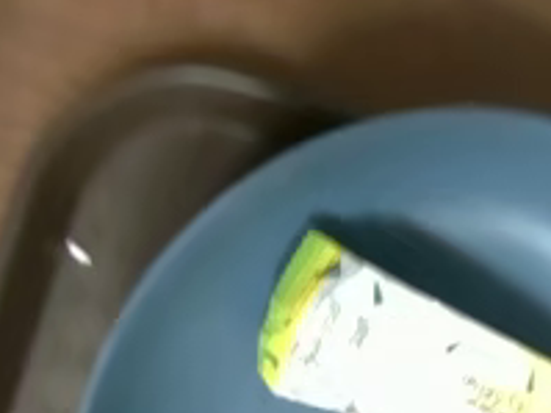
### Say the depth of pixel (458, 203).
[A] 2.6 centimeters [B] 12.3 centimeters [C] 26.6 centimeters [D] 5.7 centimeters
C

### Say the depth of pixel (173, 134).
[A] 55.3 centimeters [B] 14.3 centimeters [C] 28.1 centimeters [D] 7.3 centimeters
C

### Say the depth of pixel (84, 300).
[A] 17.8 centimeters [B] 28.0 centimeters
B

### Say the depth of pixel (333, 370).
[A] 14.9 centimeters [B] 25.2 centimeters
B

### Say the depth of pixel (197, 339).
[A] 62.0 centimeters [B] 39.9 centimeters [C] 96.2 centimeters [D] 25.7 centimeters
D

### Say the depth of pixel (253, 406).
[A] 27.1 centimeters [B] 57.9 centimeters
A

